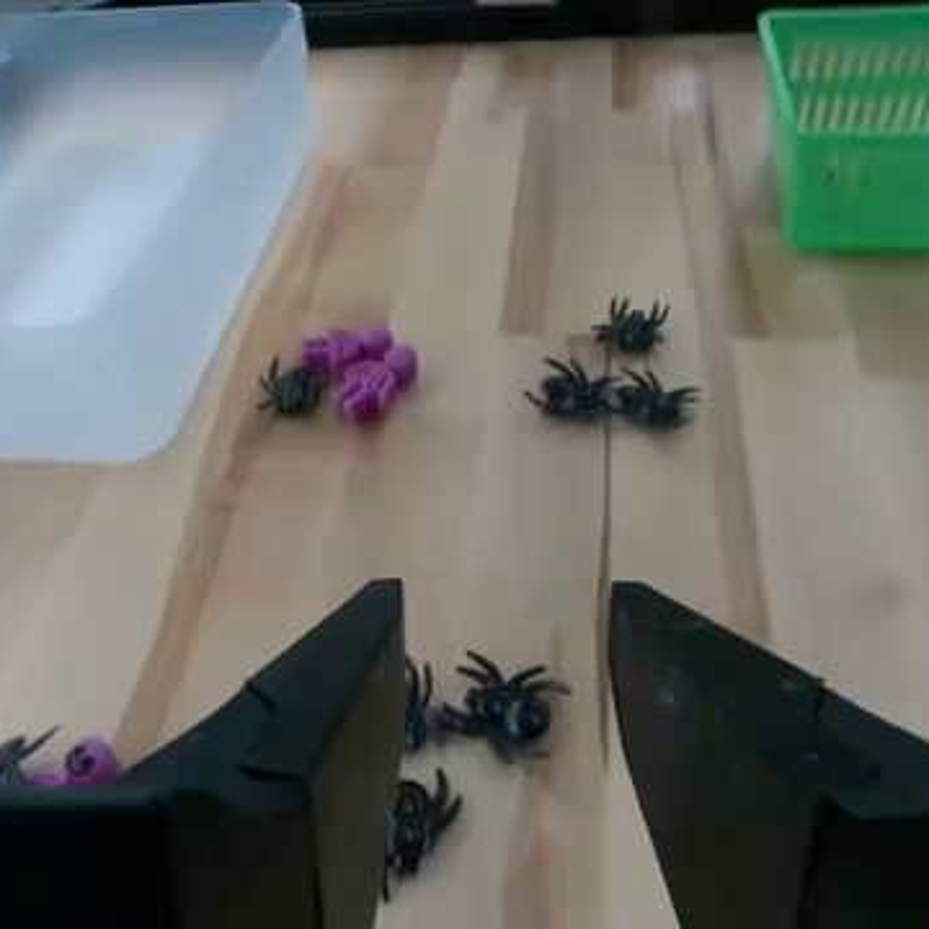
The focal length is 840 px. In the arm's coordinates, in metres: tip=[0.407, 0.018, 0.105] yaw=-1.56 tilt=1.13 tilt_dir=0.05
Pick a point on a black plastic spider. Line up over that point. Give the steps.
Black plastic spider: at (509, 710)
Going straight down, the gripper lands at: (524, 902)
Offset right in the image ≈ -0.001 m
Offset up in the image ≈ 0.046 m
Image right, in the arm's axes = (cos(yaw), sin(yaw)) = (cos(-1.56), sin(-1.56)) = (0.011, -1.000)
Image up, in the arm's axes = (-sin(yaw), cos(yaw)) = (1.000, 0.011)
Move = offset right × image right + offset up × image up = -0.001 × (0.011, -1.000) + 0.046 × (1.000, 0.011) = (0.046, 0.002) m
New position = tip + move = (0.407, 0.018) + (0.046, 0.002) = (0.453, 0.020) m
Length of the move = √(0.046² + 0.002²) = 0.046 m
Lined up to begin with (within 0.02 m)? 0.046 ≥ 0.02, so no
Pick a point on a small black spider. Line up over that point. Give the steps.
Small black spider: at (576, 396)
Going straight down, the gripper lands at: (524, 902)
Offset right in the image ≈ 0.030 m
Offset up in the image ≈ 0.161 m
Image right, in the arm's axes = (cos(yaw), sin(yaw)) = (cos(-1.56), sin(-1.56)) = (0.011, -1.000)
Image up, in the arm's axes = (-sin(yaw), cos(yaw)) = (1.000, 0.011)
Move = offset right × image right + offset up × image up = 0.030 × (0.011, -1.000) + 0.161 × (1.000, 0.011) = (0.161, -0.028) m
New position = tip + move = (0.407, 0.018) + (0.161, -0.028) = (0.568, -0.010) m
Length of the move = √(0.161² + (-0.028)²) = 0.163 m
Lined up to begin with (within 0.02 m)? 0.163 ≥ 0.02, so no
